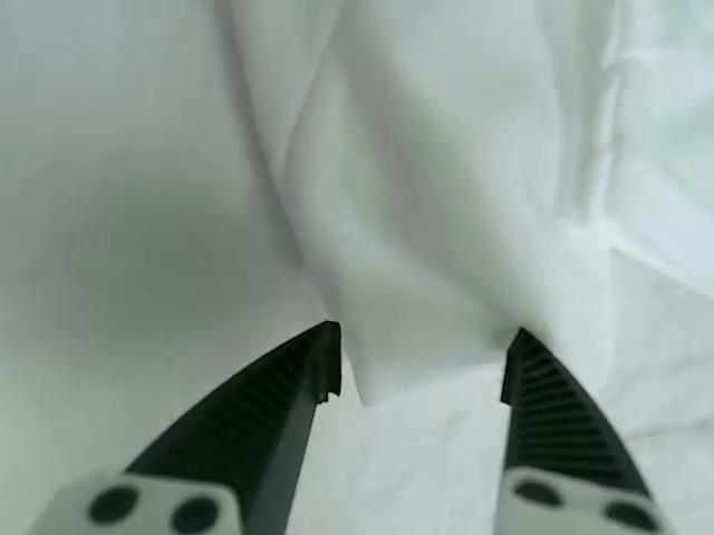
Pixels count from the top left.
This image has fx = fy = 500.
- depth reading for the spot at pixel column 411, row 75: 12.1 centimetres
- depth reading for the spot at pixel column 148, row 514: 7.0 centimetres
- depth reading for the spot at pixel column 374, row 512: 15.4 centimetres
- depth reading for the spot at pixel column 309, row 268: 13.5 centimetres
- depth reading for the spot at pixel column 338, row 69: 12.3 centimetres
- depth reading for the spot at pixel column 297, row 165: 12.6 centimetres
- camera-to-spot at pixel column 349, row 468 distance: 15.0 centimetres
